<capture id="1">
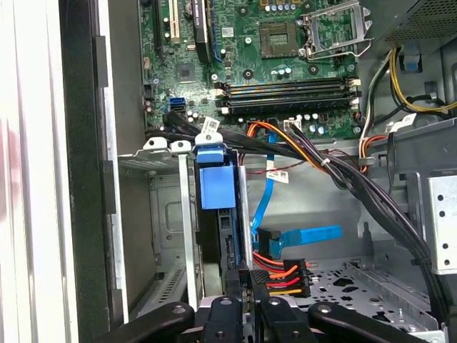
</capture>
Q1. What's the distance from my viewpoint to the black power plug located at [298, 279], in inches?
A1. 7.1

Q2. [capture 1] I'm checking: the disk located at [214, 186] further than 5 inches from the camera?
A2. Yes

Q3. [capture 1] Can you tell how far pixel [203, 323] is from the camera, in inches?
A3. 4.2

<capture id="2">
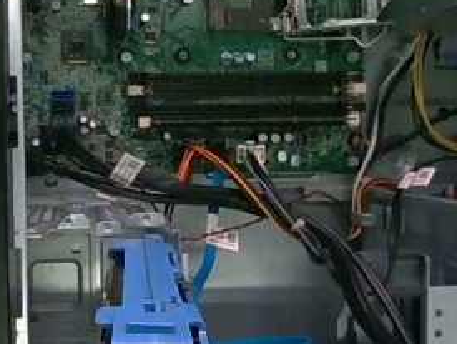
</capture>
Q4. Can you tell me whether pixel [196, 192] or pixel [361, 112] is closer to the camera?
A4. pixel [196, 192]

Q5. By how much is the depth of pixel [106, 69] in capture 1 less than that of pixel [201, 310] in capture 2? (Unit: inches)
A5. 12.1

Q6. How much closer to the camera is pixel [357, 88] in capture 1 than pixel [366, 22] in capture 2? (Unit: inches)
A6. 5.5

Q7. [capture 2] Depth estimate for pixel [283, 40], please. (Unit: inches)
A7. 18.2

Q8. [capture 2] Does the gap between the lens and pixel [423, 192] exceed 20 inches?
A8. No

